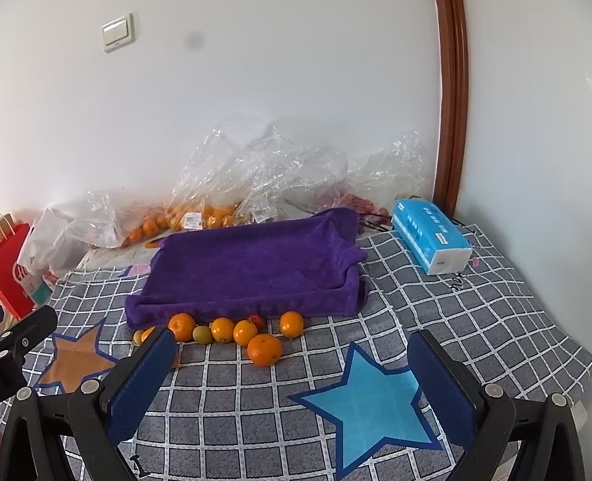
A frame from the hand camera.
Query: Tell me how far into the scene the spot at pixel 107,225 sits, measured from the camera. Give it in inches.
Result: 18.1 in
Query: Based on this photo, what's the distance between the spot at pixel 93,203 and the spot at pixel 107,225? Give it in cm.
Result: 5.6 cm
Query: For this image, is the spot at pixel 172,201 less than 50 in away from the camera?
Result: yep
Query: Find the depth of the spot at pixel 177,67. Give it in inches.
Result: 19.3 in
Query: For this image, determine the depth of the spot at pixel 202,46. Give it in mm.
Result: 473 mm
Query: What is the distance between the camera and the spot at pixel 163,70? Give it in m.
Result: 0.488 m
